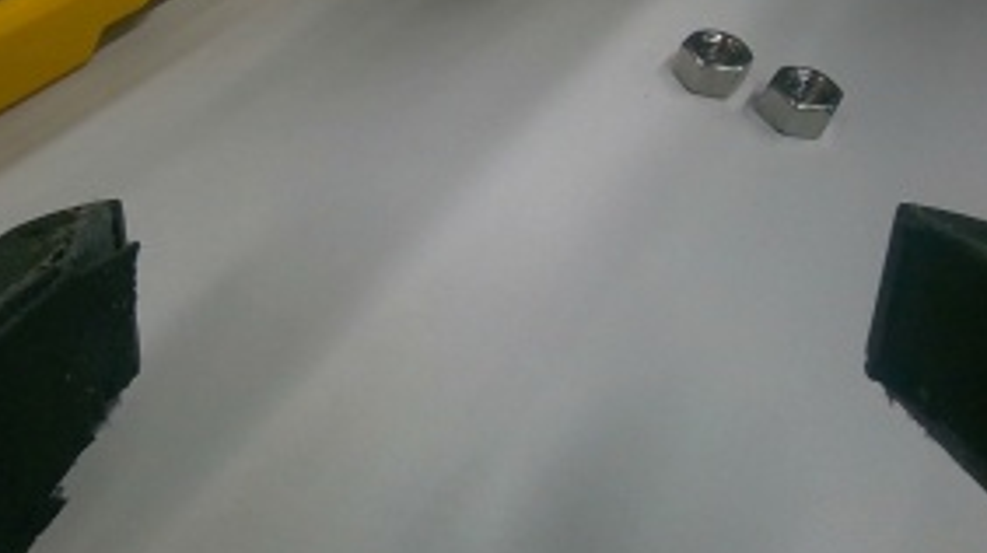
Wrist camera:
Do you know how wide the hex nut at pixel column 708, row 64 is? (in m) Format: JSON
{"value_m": 0.024}
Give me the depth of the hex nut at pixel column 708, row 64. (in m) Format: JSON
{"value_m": 0.247}
